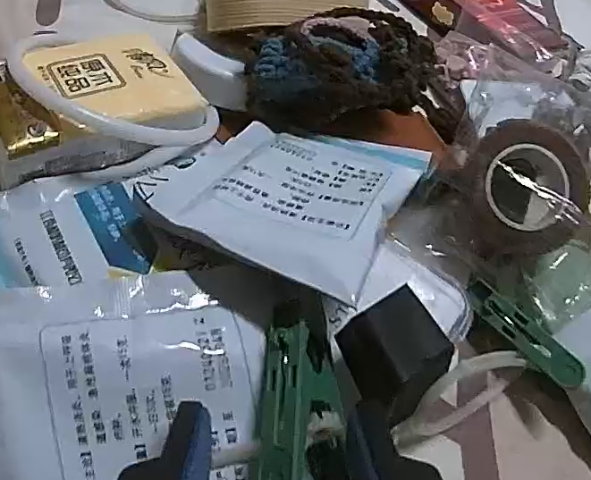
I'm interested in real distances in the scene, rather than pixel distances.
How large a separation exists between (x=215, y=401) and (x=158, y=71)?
119 mm

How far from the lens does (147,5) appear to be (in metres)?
0.246

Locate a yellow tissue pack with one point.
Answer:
[124,80]

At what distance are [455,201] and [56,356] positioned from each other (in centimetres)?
13.7

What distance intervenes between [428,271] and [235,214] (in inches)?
2.64

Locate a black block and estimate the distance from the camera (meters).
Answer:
(392, 352), 0.129 meters

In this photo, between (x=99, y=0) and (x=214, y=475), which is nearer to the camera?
(x=214, y=475)

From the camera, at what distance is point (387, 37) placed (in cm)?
21.0

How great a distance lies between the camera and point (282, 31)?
202 millimetres

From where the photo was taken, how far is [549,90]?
9.67 inches

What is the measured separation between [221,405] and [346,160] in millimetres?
97

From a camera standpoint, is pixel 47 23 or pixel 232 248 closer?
pixel 232 248

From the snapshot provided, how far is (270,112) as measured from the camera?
0.206m

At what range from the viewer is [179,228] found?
14.6cm

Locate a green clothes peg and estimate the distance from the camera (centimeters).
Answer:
[291, 401], 12.2 centimeters

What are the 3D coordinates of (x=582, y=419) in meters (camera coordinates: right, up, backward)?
(0.094, -0.057, -0.155)

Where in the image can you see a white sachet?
[92, 383]

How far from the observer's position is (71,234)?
0.481 ft

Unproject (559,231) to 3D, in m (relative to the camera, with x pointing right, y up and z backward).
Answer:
(0.089, 0.004, -0.171)

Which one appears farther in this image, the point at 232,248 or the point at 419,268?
the point at 419,268

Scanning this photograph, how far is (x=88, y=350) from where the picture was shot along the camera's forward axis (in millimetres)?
123
